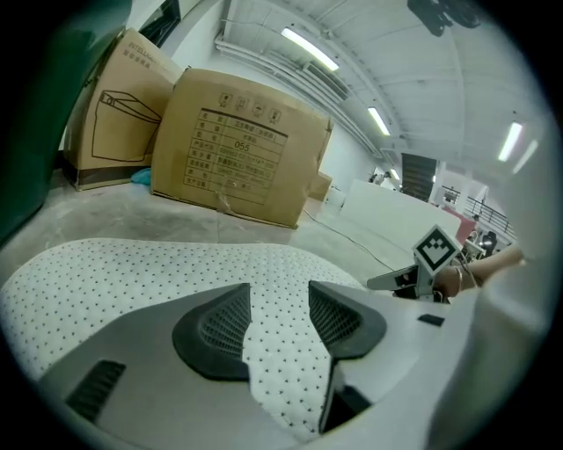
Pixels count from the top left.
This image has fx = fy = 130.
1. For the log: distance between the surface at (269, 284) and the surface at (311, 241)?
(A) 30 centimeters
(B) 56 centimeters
(A) 30 centimeters
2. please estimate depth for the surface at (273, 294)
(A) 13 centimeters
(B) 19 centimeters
(B) 19 centimeters
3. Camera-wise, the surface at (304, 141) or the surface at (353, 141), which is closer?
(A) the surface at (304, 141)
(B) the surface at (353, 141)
(A) the surface at (304, 141)
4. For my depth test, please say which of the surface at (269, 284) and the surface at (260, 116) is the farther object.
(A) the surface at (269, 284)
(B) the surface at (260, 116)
(B) the surface at (260, 116)
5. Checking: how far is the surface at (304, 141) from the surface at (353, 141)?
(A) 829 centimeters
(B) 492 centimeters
(B) 492 centimeters
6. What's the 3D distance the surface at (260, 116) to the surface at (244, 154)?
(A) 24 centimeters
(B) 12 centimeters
(B) 12 centimeters
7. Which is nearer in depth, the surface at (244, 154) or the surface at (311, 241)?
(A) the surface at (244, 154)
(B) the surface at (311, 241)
(A) the surface at (244, 154)
